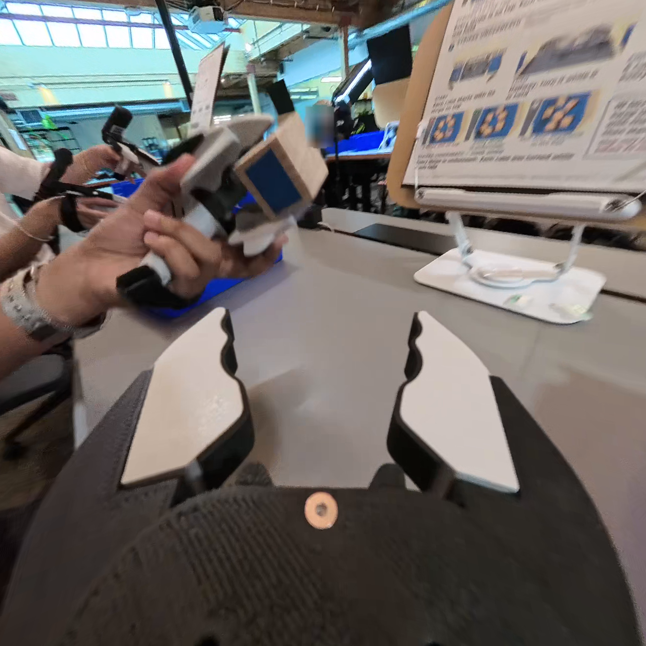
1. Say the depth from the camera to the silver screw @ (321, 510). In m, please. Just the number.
0.053
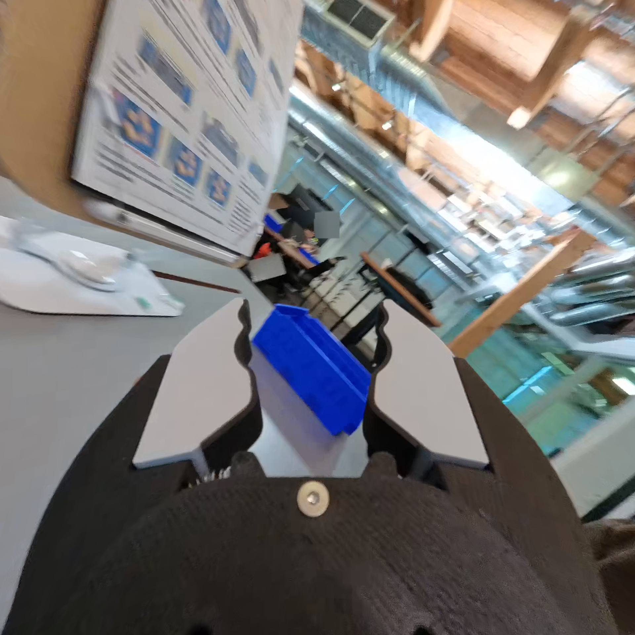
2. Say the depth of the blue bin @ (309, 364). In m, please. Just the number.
0.539
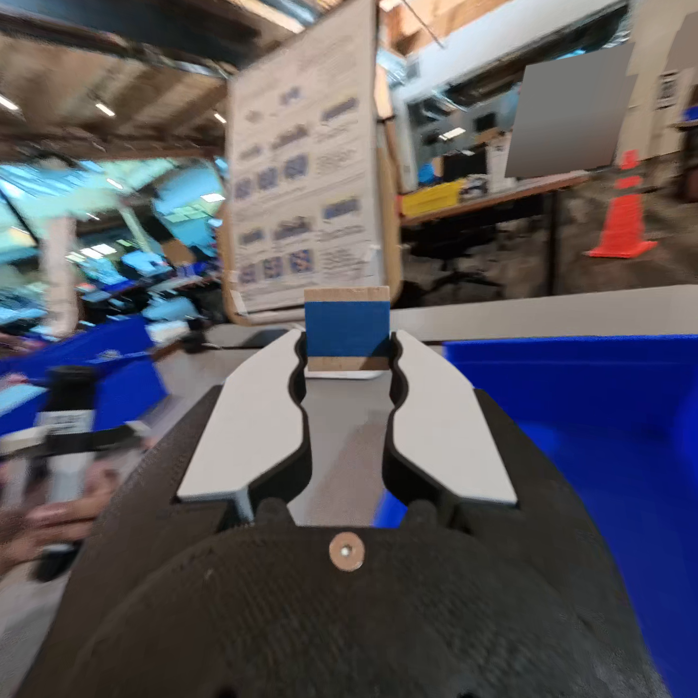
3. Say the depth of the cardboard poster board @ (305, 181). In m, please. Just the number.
0.446
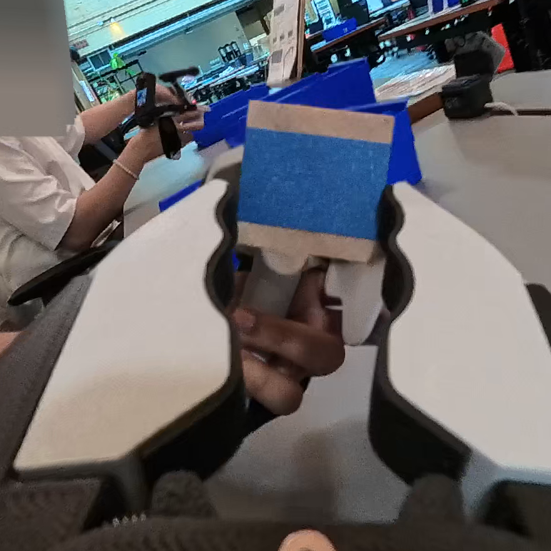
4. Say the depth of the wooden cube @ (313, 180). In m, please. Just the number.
0.128
